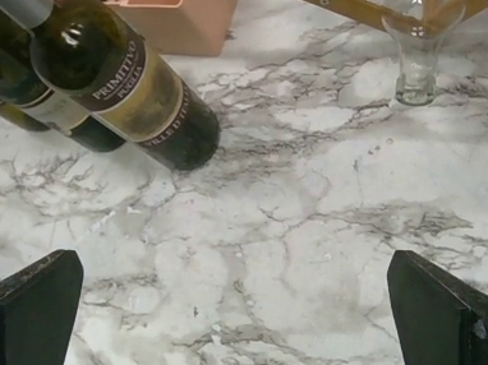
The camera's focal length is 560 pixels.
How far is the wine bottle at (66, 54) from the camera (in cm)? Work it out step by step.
Actual size ≈ 6.9 cm
Opposite edges: (44, 80), (109, 8)
Size in the image = √((109 − 44)² + (80 − 8)²) = 97 px
Depth = focal length × actual size ÷ size in the image = 560 × 6.9 ÷ 97 = 39.8 cm
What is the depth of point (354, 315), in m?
0.451
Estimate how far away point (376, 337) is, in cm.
44.0
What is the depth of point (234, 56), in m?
0.576
